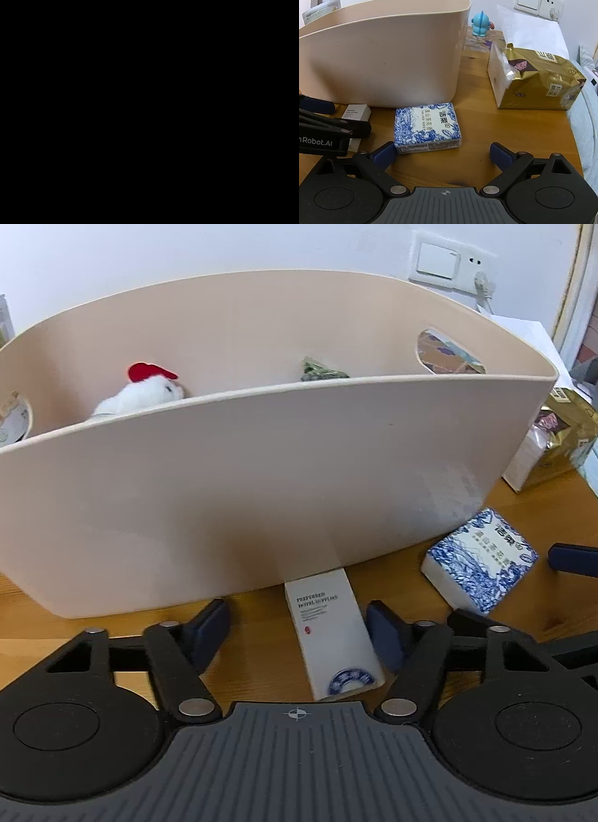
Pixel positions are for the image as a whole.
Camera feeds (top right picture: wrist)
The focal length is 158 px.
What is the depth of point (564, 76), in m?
0.158
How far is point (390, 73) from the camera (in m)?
0.139
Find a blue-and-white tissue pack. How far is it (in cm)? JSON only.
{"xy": [427, 126], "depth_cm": 14.9}
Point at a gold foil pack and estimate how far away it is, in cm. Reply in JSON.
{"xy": [538, 79], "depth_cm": 15.7}
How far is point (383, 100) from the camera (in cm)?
16.9
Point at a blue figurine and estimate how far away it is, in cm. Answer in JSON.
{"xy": [479, 23], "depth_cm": 35.4}
